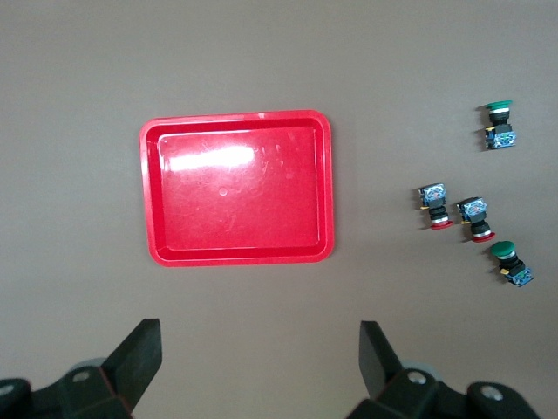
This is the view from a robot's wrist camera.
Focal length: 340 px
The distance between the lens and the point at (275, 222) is 623 millimeters.
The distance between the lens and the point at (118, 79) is 601 millimeters.
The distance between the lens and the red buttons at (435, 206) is 586 millimeters.
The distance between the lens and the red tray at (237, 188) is 617 millimeters.
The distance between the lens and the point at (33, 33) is 595 millimeters.
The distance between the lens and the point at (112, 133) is 612 millimeters.
